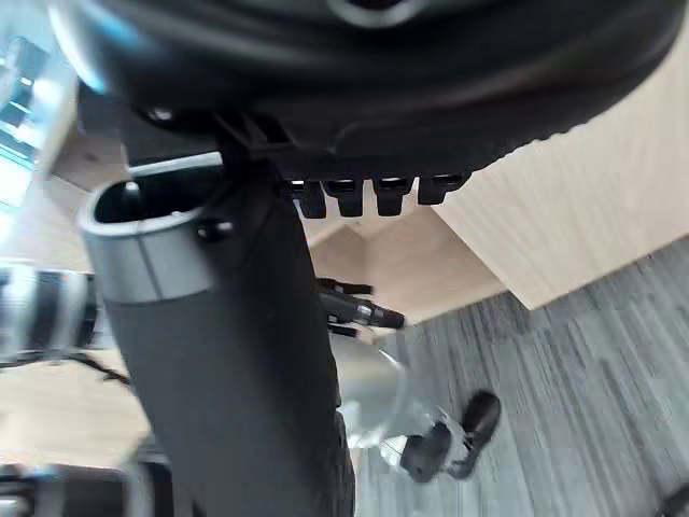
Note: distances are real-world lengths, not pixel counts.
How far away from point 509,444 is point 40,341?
73.9 cm

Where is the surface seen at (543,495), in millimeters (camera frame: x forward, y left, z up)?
(569, -339, -416)

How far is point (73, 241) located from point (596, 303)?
3.242 feet

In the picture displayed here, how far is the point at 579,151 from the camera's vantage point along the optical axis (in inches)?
17.75

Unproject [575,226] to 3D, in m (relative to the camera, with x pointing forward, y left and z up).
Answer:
(0.575, -0.397, 0.061)

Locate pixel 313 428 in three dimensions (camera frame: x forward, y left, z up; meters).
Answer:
(0.069, 0.008, -0.036)

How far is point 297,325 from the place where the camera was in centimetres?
6.5

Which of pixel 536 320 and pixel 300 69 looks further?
pixel 536 320

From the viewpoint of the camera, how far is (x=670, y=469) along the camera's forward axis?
0.48 m

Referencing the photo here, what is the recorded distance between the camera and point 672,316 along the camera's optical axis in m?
0.56

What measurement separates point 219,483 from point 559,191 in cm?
58.8

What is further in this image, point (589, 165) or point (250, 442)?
point (589, 165)

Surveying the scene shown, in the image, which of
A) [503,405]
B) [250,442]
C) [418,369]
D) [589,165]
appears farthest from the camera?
[418,369]

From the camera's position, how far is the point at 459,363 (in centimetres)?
77.3

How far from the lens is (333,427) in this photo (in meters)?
0.08

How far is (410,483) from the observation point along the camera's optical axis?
2.391 ft

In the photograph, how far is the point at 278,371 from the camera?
60 millimetres

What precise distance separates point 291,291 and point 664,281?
79.1 cm

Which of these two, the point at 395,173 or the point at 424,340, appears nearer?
the point at 395,173

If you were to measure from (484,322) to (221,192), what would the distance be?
32.19 inches

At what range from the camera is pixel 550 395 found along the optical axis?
0.63m

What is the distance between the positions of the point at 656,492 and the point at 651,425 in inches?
3.86

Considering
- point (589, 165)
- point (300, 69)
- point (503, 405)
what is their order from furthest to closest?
point (503, 405) > point (589, 165) > point (300, 69)
